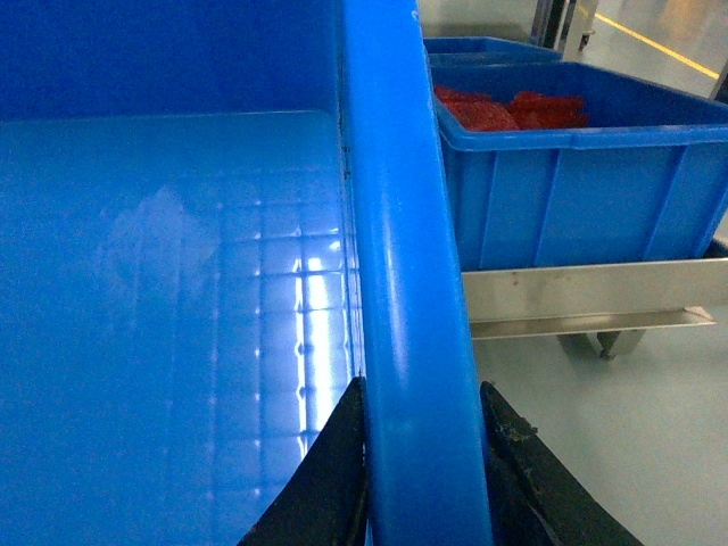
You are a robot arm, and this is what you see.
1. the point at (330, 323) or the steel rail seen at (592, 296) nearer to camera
point at (330, 323)
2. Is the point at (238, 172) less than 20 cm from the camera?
No.
